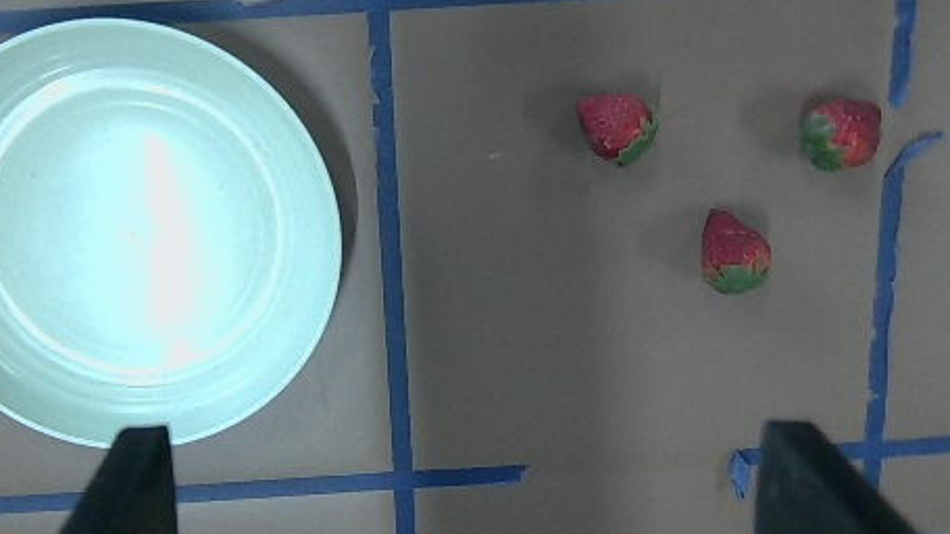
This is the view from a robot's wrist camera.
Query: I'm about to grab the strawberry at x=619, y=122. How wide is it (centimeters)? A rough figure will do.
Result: 3 cm
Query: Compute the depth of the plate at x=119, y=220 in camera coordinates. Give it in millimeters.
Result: 450 mm
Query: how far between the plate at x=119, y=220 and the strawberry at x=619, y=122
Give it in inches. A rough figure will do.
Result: 9 in
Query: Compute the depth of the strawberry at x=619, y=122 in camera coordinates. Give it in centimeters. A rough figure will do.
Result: 43 cm
